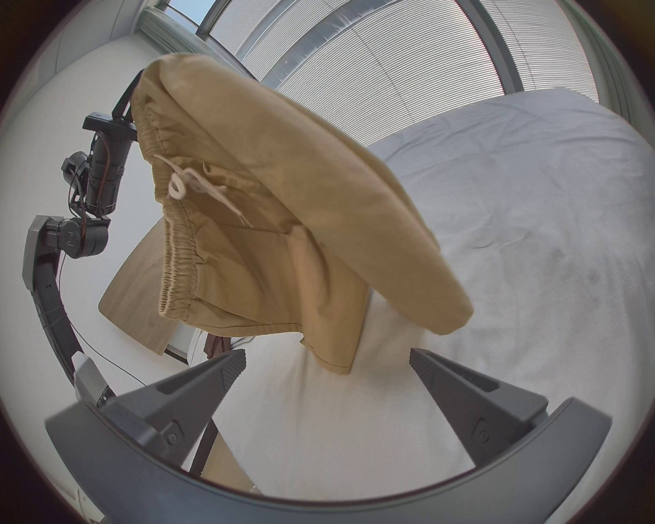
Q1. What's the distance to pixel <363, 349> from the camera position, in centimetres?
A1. 23.2 cm

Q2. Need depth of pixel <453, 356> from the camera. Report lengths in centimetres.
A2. 15.5 cm

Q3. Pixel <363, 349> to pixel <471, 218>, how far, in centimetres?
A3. 27.2 cm

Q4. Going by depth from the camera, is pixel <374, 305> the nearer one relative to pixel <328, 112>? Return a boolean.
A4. true

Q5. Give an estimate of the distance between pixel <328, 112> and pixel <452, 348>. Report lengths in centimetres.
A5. 140.7 cm

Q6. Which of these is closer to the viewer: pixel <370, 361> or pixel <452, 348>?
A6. pixel <452, 348>

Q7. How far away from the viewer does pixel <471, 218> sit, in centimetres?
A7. 23.8 cm

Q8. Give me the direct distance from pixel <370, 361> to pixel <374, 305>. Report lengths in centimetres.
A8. 8.6 cm

